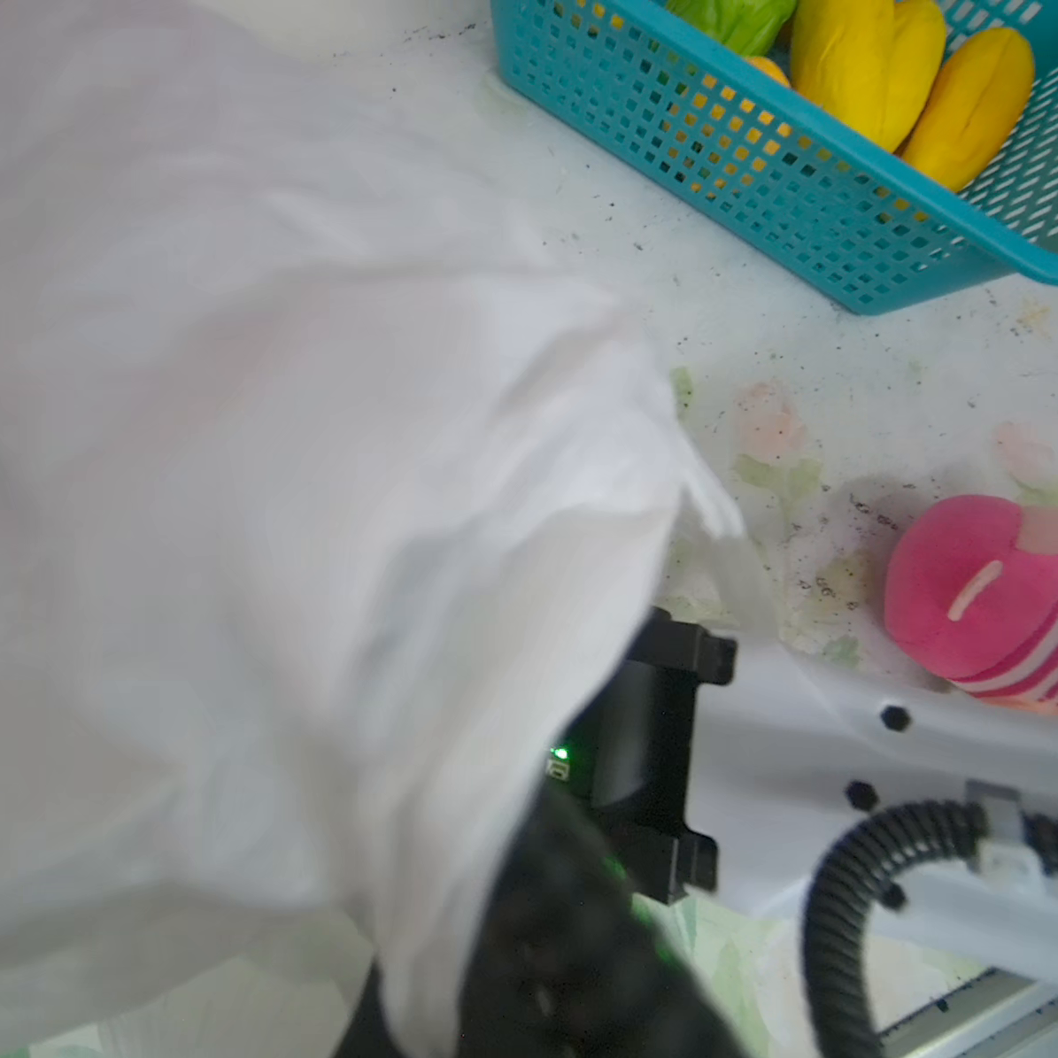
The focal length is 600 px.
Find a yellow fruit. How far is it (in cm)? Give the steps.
Pixel: (981, 90)
Edge pixels: (936, 82), (1013, 128)
Size in pixels = sqrt((1013 - 936)^2 + (128 - 82)^2) = 90 px
Real size: about 4.9 cm
Depth = focal length * real size / size in pixels = 600 * 4.9 / 90 = 32.7 cm
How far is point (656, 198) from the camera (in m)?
0.376
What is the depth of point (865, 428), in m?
0.354
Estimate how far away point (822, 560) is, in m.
0.335
